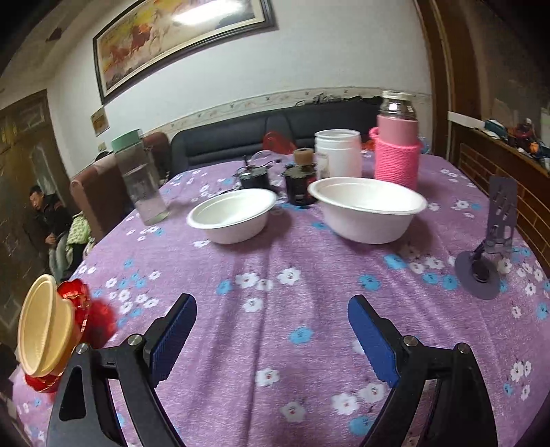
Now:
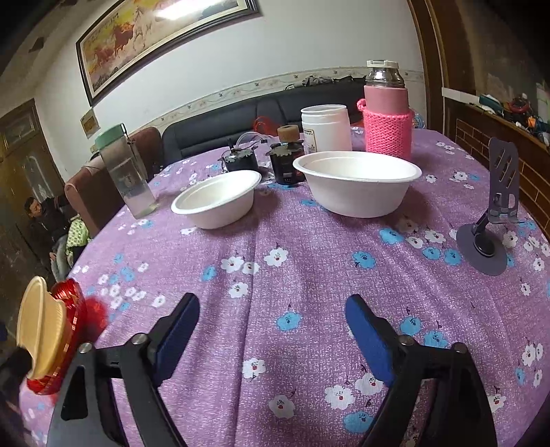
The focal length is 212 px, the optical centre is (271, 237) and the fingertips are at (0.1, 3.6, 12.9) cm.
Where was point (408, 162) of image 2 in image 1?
[415, 192]
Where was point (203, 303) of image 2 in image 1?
[219, 315]
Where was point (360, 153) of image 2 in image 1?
[370, 180]
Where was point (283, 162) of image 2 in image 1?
[296, 184]
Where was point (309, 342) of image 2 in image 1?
[319, 355]
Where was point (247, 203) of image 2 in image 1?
[261, 222]
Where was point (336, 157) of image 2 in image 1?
[347, 183]
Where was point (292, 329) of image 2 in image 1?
[303, 343]
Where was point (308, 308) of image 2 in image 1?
[319, 324]
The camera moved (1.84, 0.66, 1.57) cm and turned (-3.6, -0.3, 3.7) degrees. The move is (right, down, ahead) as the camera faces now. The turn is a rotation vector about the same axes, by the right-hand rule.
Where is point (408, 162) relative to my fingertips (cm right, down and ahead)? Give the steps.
Match in image 1: (415, 192)
Lens distortion: too large to triangulate
Depth by eye ≈ 20.9 cm
Right of the camera ≈ 16.9 cm
Down from the camera ≈ -9.2 cm
Offset = (right, down, depth) - fingertips = (16.9, -9.2, 20.9) - (0.1, 3.6, 12.9) = (16.8, -12.8, 8.0) cm
Between the fingers? no
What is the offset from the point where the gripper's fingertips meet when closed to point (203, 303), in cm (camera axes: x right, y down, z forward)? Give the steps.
Match in image 1: (219, 315)
Lens distortion: small
Without the rotation = (219, 315) rotated by (3.6, 0.3, -3.7) degrees = (226, 303)
Parallax in x = 226 - 203 = 23 px
Pixels from centre = 226 - 271 = -45 px
Depth = (focal length * move right - pixels from centre * move ahead) / parallax = (212 * 1.84 - (-45) * 1.57) / 23 = (390.08 - (-70.65)) / 23 = 460.73 / 23 = 20.0 cm
Right of the camera ≈ -6.9 cm
Down from the camera ≈ 6.7 cm
Offset = (right, down, depth) - fingertips = (-6.9, 6.7, 20.0) - (0.1, 3.6, 12.9) = (-7.0, 3.1, 7.1) cm
Between the fingers? no
